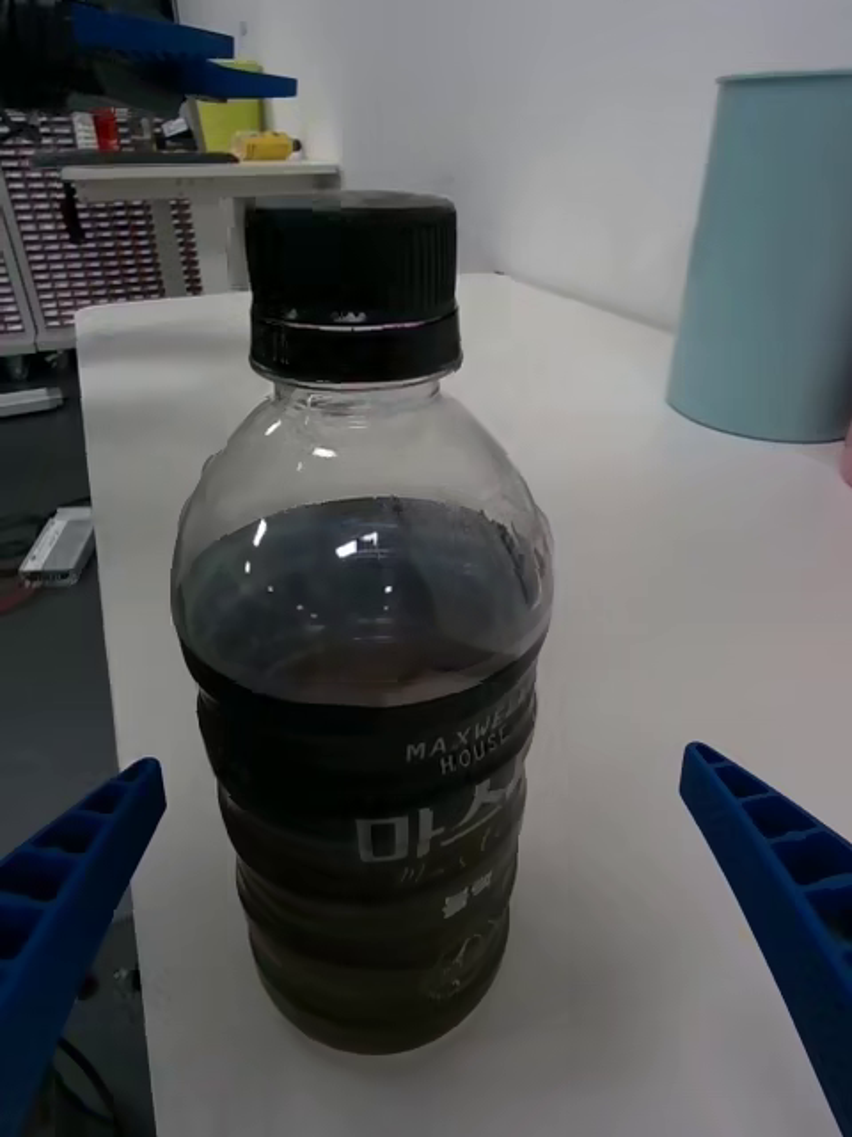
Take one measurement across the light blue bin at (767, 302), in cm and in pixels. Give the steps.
True span ≈ 22.6 cm
Edge pixels: (759, 75), (759, 437)
Span in the image = 437 − 75 = 362 px
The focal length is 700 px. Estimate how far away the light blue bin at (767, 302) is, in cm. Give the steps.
Depth = focal length × true span ÷ span in the image = 700 × 22.6 ÷ 362 = 43.7 cm
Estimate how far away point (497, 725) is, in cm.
11.9
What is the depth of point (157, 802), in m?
0.138
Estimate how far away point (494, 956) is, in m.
0.172
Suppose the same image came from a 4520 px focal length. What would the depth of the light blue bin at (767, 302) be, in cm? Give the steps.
Depth = focal length × true span ÷ span in the image = 4520 × 22.6 ÷ 362 = 282.2 cm
